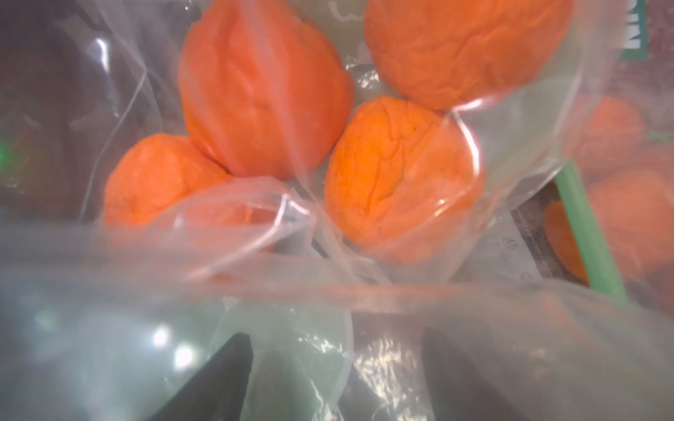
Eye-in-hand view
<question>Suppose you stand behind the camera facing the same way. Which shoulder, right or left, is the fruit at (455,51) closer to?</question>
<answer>right</answer>
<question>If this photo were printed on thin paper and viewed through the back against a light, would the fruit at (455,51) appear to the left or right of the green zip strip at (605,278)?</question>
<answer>right</answer>
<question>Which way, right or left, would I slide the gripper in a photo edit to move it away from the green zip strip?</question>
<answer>left</answer>
